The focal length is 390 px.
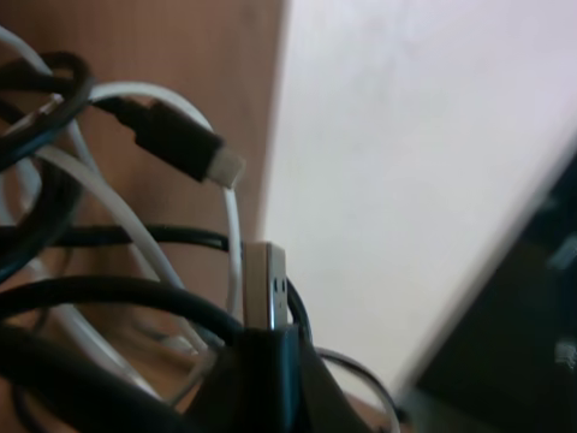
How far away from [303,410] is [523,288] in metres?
0.813

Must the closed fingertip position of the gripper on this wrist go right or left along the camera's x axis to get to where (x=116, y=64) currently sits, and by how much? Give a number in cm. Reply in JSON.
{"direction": "left", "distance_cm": 11.8}

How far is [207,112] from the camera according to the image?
40.5cm

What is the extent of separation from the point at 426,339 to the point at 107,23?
693 mm

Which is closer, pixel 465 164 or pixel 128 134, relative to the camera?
pixel 128 134

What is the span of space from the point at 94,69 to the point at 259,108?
10.93 inches

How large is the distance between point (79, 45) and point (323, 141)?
38.7 centimetres

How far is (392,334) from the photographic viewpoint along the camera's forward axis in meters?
0.750

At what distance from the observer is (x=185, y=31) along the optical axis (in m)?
0.328

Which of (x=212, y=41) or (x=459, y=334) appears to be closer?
(x=212, y=41)

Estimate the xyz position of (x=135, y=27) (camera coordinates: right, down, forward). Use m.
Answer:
(-0.111, -0.137, 0.276)

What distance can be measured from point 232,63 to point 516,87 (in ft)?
1.030

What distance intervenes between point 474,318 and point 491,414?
307 mm

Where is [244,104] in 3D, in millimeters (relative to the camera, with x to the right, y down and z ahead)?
(-54, -137, 473)

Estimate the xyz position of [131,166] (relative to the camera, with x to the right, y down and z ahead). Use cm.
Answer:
(-13.5, -4.3, 32.9)

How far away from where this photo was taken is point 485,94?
1.505 feet

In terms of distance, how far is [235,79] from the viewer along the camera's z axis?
0.430 metres

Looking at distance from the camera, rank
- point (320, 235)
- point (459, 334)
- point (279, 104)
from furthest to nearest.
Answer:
point (459, 334), point (320, 235), point (279, 104)

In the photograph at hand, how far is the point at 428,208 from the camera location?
22.51 inches

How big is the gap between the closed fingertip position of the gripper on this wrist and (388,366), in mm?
792

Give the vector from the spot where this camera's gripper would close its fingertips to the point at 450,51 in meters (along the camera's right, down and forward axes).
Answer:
(0.188, -0.221, 0.353)

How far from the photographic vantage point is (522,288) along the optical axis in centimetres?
74.4

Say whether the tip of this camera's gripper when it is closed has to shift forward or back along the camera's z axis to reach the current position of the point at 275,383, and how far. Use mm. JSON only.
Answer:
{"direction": "back", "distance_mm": 25}

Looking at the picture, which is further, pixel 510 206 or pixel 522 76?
pixel 510 206

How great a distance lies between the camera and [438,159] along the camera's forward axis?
20.66 inches

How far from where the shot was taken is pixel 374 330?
2.514 ft

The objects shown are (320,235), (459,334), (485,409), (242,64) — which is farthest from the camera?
(485,409)
